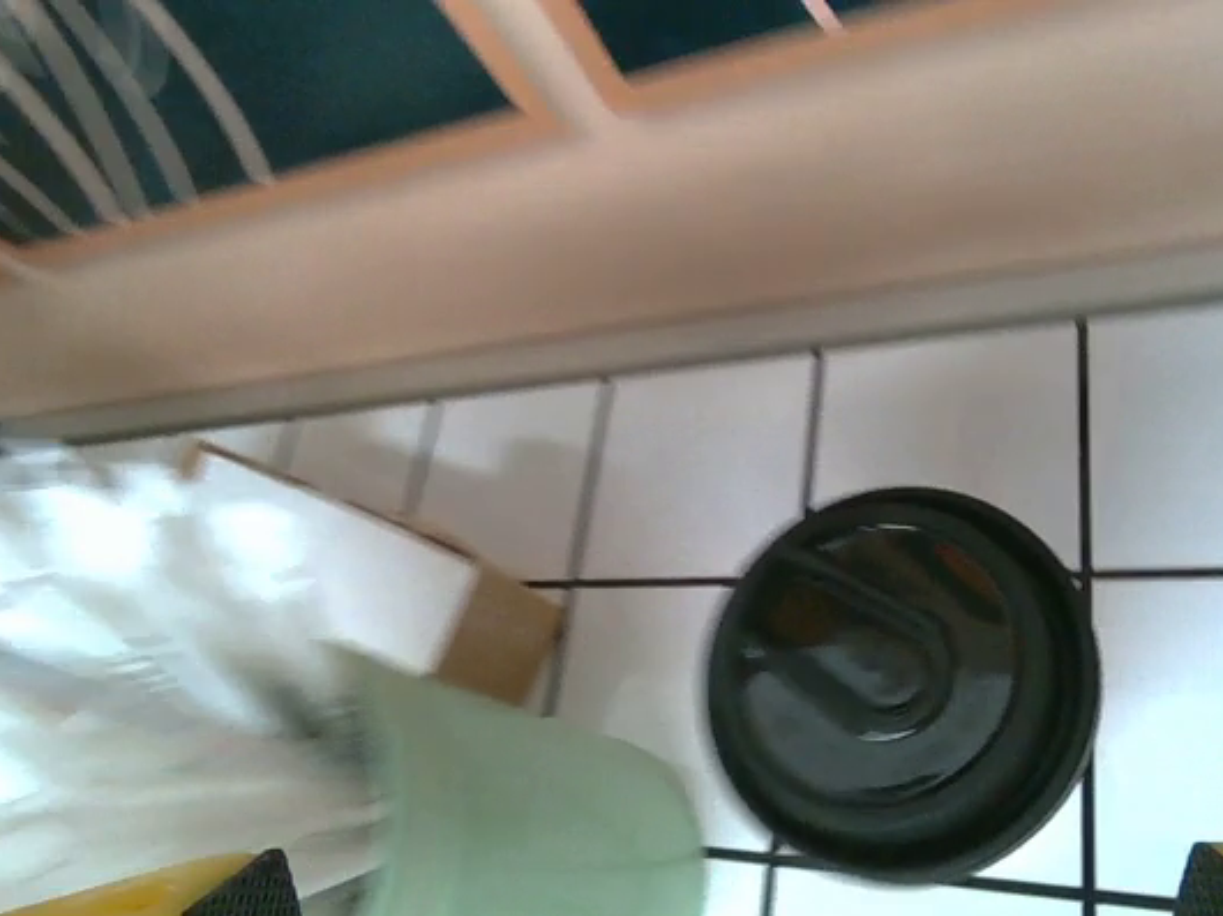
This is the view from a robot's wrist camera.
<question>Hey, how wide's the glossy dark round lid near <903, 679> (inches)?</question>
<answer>I'd say 3.2 in.</answer>
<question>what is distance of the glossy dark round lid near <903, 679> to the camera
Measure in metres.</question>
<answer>That's 0.188 m.</answer>
